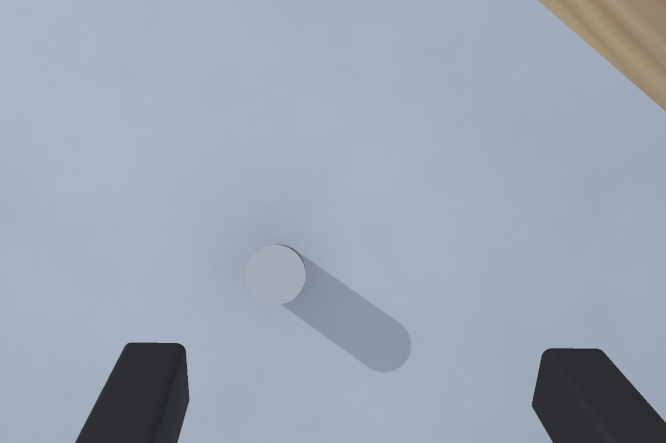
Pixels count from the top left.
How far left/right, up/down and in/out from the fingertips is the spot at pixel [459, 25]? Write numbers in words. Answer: five centimetres to the right, five centimetres up, fourteen centimetres forward
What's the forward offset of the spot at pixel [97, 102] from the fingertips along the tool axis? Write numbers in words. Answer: thirteen centimetres
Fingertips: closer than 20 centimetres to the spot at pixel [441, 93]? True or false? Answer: true
